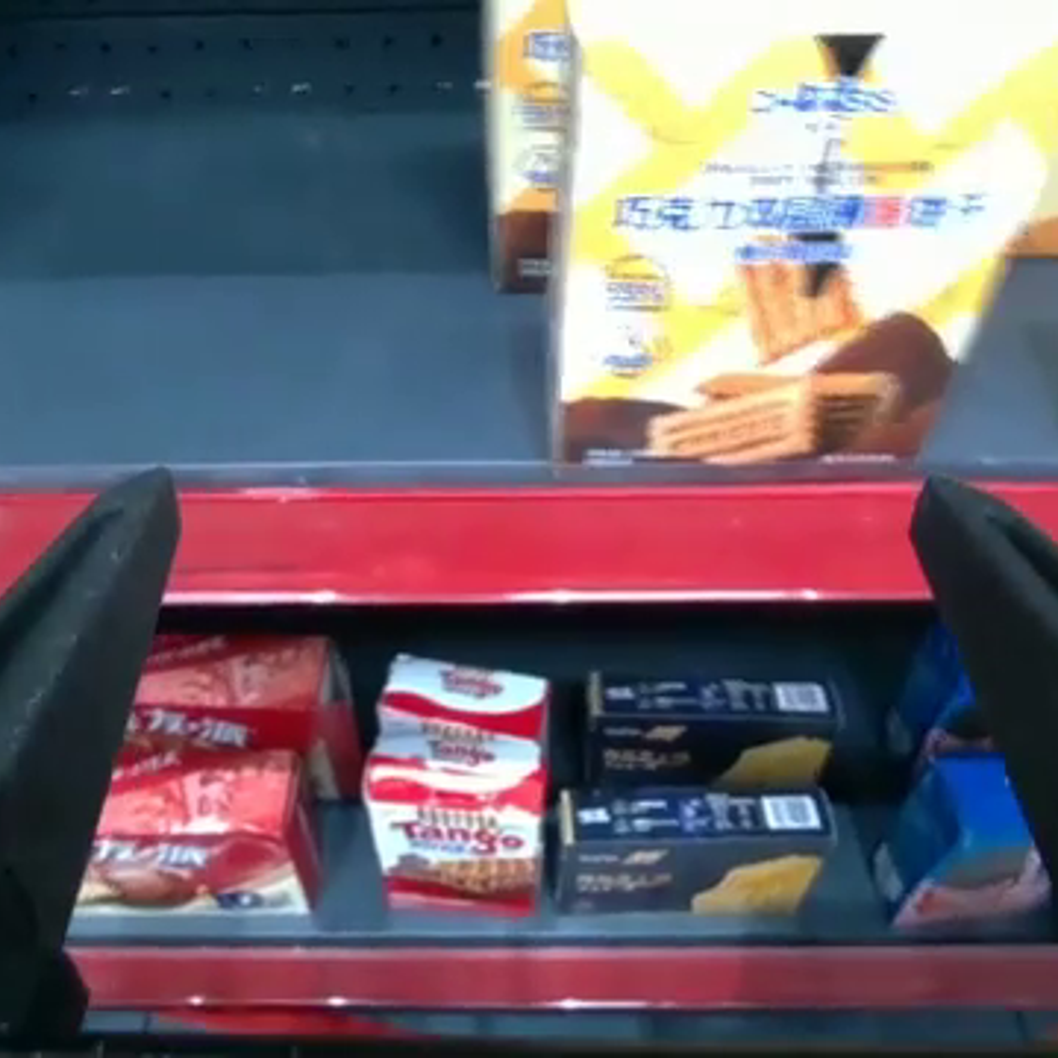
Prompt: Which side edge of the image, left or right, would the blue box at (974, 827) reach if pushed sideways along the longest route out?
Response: Left.

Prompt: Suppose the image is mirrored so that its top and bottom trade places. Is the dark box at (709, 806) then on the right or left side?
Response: Right.

